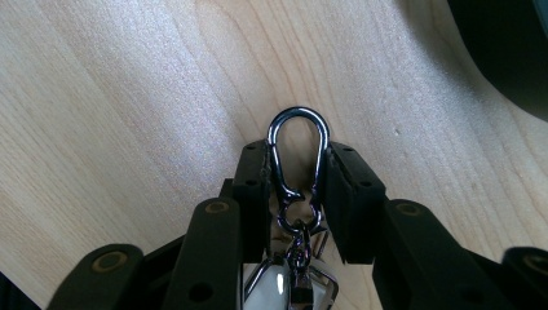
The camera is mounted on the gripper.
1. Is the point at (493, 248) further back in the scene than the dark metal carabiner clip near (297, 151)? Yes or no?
Yes.
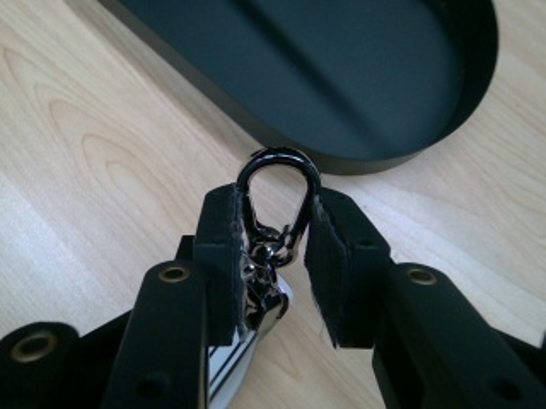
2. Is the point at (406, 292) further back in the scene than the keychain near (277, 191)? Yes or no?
No.
